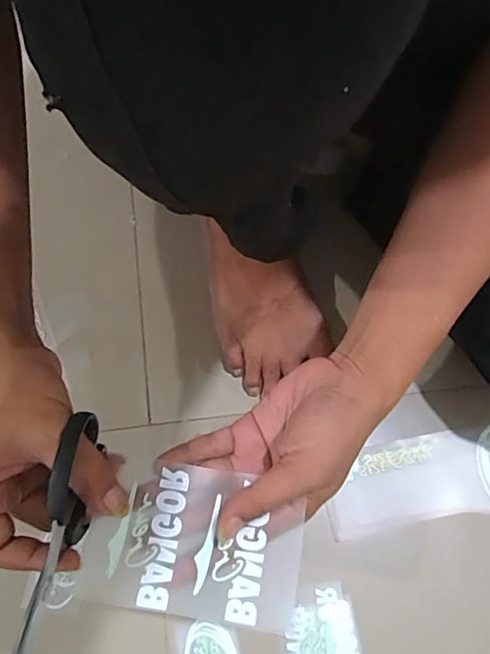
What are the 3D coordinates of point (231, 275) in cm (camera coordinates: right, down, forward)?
(-1.3, -4.7, 50.7)

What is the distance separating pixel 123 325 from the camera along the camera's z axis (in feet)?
1.78

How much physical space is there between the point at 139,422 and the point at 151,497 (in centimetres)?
18.1

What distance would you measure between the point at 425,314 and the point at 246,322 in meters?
0.20

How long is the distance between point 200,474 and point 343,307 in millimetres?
282

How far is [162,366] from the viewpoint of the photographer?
1.730 feet

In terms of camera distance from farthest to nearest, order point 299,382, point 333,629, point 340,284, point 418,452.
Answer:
point 340,284, point 418,452, point 333,629, point 299,382

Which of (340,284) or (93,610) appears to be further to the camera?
(340,284)

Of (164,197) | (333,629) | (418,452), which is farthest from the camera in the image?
(418,452)

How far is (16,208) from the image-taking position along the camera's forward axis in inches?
14.75

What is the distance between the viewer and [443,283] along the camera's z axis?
13.09 inches

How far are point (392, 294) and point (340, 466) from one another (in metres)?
0.12

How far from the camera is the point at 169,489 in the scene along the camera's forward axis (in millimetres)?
330

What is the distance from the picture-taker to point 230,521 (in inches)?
12.09

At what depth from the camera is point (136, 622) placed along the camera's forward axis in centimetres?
43.6

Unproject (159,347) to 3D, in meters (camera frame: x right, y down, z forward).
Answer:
(-0.087, 0.023, 0.535)

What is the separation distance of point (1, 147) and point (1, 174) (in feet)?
0.07

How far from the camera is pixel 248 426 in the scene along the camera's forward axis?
357mm

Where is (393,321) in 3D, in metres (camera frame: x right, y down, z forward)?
(0.097, -0.002, 0.344)

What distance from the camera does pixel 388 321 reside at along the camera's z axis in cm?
34.5

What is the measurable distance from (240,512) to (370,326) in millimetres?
149

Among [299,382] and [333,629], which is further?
[333,629]

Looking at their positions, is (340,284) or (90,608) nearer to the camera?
(90,608)
